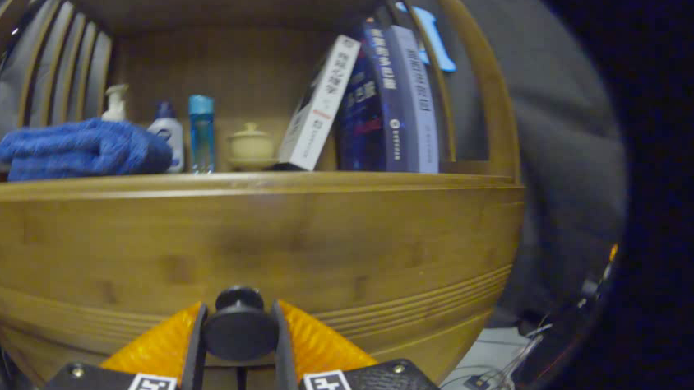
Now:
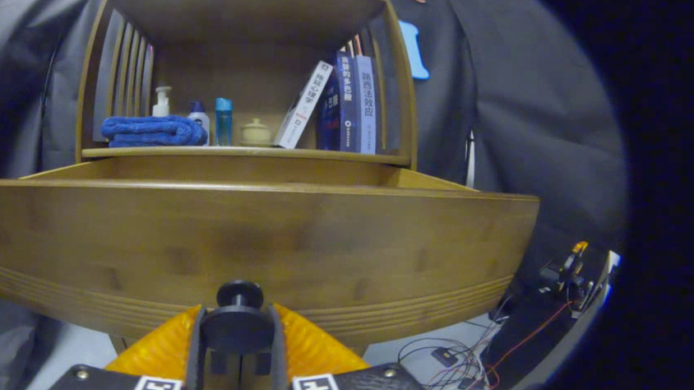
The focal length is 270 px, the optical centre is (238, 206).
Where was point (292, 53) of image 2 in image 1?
[293, 37]
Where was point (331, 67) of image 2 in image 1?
[358, 43]
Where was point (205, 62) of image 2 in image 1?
[176, 54]
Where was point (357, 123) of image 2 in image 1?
[408, 123]
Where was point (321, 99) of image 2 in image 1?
[348, 89]
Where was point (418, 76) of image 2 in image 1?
[442, 70]
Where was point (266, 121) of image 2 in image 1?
[265, 127]
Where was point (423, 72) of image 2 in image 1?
[447, 66]
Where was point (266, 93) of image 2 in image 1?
[262, 90]
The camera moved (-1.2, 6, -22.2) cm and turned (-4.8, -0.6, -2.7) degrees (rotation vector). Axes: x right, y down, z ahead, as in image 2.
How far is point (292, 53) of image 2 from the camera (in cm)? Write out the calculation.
Match in image 1: (293, 37)
Lens distortion: too large to triangulate
Estimated depth ≈ 65.3 cm
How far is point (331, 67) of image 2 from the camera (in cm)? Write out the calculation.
Match in image 1: (358, 43)
Lens distortion: too large to triangulate
Estimated depth ≈ 50.5 cm
